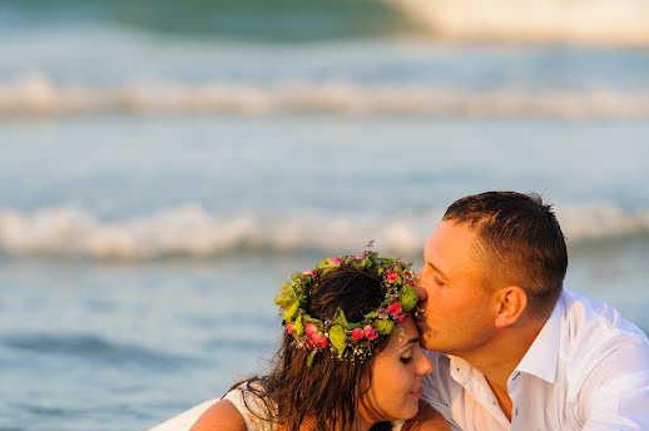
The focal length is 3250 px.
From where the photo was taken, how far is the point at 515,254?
8866 millimetres

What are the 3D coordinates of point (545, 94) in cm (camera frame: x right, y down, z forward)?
(210, -115, 3095)

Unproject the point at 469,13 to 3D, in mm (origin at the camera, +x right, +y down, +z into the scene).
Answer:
(1983, -2773, 44666)

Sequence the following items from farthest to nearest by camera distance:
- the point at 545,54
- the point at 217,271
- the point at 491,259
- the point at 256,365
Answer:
the point at 545,54
the point at 217,271
the point at 256,365
the point at 491,259

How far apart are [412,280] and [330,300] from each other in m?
0.29

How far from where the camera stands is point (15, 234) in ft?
65.7

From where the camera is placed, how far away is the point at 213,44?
40.6m

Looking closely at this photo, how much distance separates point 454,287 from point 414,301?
0.17 metres

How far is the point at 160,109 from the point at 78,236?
33.2ft

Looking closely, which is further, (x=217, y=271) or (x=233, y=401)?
(x=217, y=271)

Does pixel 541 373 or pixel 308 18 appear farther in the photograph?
pixel 308 18

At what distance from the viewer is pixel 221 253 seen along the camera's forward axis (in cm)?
1956

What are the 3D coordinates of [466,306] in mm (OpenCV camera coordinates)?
(389, 248, 8893)

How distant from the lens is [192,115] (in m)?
29.6

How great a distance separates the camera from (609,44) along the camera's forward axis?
4049cm

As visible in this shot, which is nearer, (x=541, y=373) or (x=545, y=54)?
(x=541, y=373)

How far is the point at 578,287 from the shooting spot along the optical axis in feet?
58.7

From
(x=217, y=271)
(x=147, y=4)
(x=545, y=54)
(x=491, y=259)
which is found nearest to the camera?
(x=491, y=259)

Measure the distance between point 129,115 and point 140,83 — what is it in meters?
2.20

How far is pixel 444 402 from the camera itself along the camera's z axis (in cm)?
971

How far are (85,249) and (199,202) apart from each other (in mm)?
1964

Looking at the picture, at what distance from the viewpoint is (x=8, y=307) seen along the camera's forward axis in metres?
17.0

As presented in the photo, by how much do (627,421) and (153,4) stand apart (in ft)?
119
